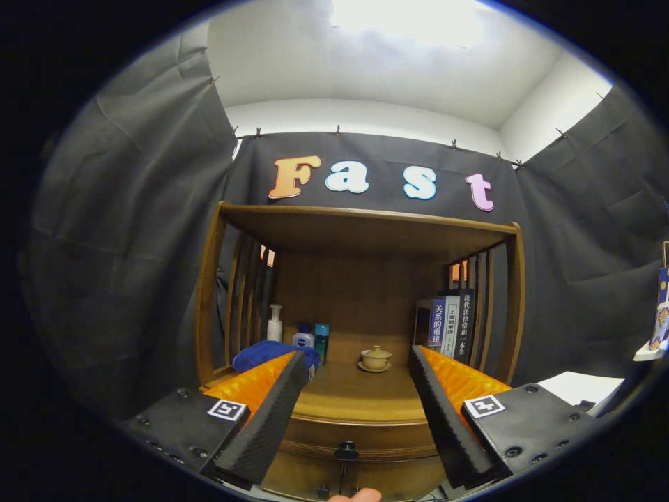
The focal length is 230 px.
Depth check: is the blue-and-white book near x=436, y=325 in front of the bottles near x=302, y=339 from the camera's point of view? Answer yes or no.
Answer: yes
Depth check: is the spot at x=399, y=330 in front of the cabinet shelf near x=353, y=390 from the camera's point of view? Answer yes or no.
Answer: no
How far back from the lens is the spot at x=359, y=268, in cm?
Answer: 76.2 centimeters
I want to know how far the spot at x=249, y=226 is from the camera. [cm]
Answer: 52.8 centimeters
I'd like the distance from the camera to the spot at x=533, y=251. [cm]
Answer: 112.1 centimeters
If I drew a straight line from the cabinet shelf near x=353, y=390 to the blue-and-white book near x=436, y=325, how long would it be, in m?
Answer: 0.271 meters
